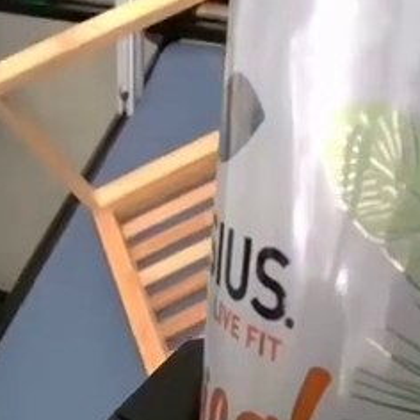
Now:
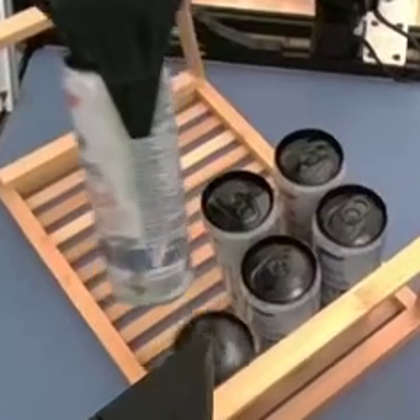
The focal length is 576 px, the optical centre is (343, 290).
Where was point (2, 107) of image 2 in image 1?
[123, 110]
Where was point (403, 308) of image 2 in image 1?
out of view
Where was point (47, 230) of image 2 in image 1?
[137, 265]
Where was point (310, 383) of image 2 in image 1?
out of view
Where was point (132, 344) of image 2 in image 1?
out of view
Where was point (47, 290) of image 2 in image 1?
[125, 342]
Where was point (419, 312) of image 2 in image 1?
out of view
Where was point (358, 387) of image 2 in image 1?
out of view
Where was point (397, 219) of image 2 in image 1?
out of view
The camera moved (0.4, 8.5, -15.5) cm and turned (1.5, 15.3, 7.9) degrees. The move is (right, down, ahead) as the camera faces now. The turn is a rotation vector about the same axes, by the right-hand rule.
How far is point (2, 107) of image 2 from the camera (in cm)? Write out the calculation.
Match in image 1: (123, 110)
Lens distortion: too large to triangulate
Depth: about 64.8 cm
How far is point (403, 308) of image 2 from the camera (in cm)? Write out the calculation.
Match in image 1: out of view, so can't triangulate
Depth: about 55.3 cm
